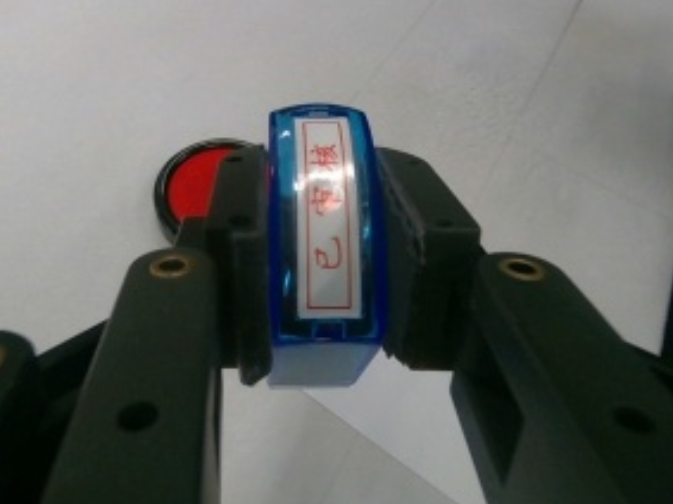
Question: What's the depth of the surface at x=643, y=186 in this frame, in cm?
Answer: 32.6 cm.

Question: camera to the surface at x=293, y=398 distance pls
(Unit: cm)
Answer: 21.4 cm.

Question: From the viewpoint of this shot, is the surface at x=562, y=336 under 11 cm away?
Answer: Yes.

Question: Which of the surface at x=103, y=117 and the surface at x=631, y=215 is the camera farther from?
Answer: The surface at x=631, y=215.

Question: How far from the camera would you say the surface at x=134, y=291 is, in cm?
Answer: 7.1 cm.

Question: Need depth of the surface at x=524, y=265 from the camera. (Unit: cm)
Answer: 8.5 cm.

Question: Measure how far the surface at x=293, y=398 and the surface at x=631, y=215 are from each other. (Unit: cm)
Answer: 22.5 cm.

